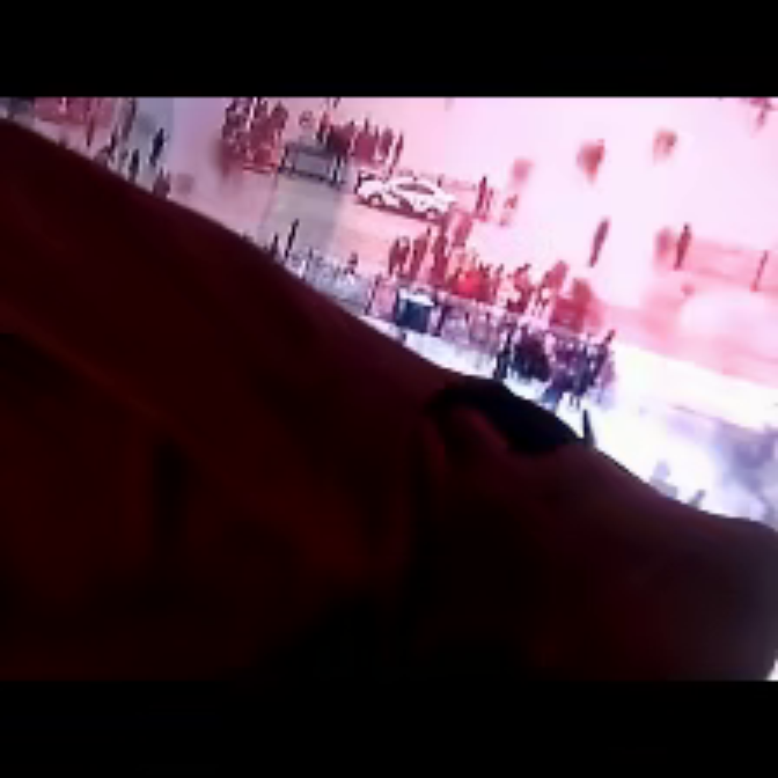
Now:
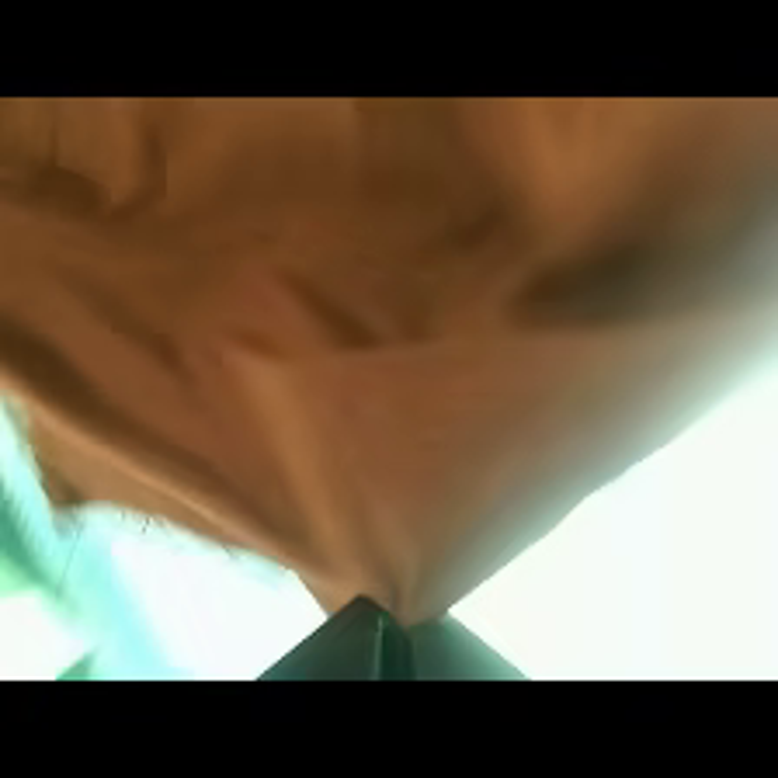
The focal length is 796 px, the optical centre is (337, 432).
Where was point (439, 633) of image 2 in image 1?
on the gripper
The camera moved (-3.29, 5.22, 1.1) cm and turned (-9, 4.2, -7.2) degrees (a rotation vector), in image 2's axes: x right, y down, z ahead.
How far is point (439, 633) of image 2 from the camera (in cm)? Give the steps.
Same point in image 1: it moves with the camera, so can't triangulate
Estimated depth ≈ 13.4 cm
